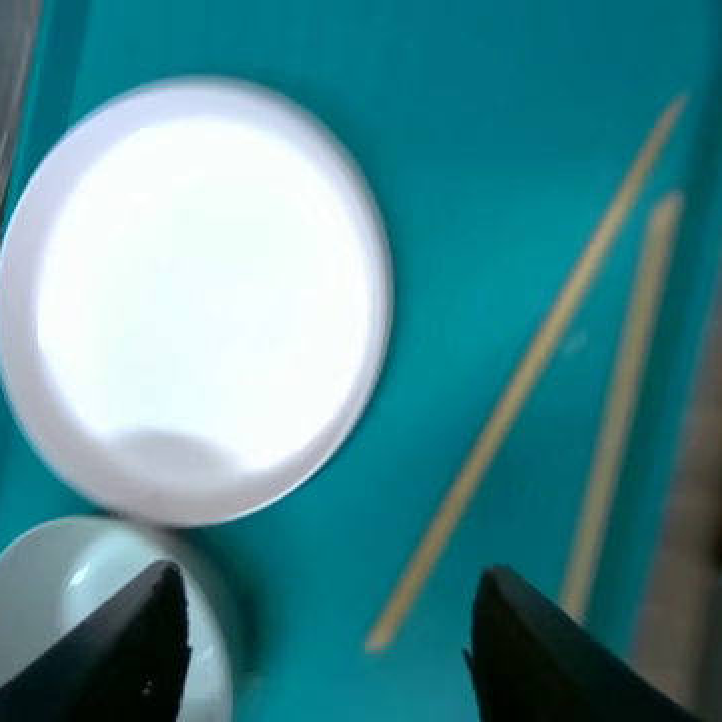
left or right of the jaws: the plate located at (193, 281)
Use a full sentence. The lateral correction needed for the plate located at (193, 281) is to the left.
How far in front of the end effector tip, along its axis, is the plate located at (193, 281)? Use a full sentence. The plate located at (193, 281) lies ahead of the gripper tips, along the gripper axis, by 19 cm.
